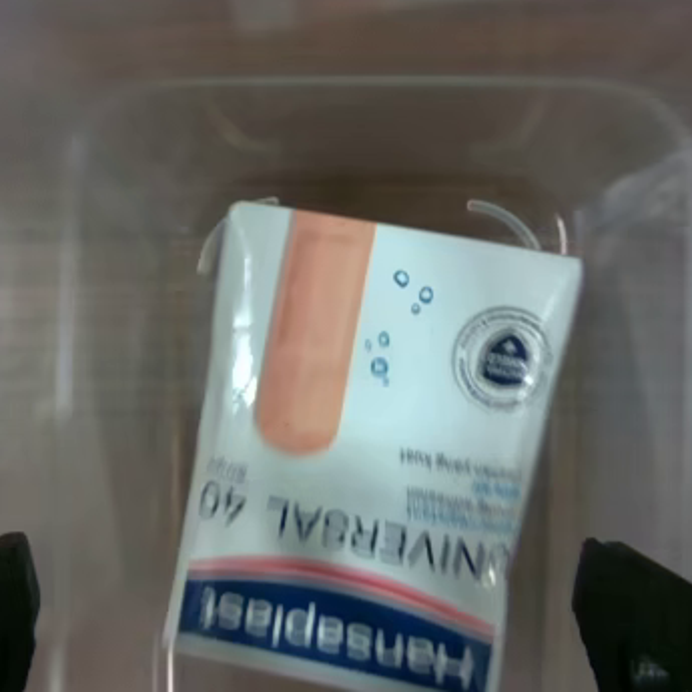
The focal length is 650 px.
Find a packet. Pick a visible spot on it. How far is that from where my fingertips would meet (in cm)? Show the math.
Where the fingertips would meet: at (321, 567), depth ≈ 9.5 cm
Packet: at (394, 327), depth ≈ 14.8 cm
Forward = object depth − fingertip depth = 14.8 − 9.5 = 5.3 cm
Right of the fingertips ≈ 1.6 cm
Down from the fingertips ≈ -3.5 cm
Distance = √(forward² + right² + down²) = √(5.3² + 1.6² + (-3.5)²) = 6.5 cm
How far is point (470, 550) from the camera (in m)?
0.146
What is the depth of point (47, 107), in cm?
20.1
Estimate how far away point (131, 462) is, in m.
0.199
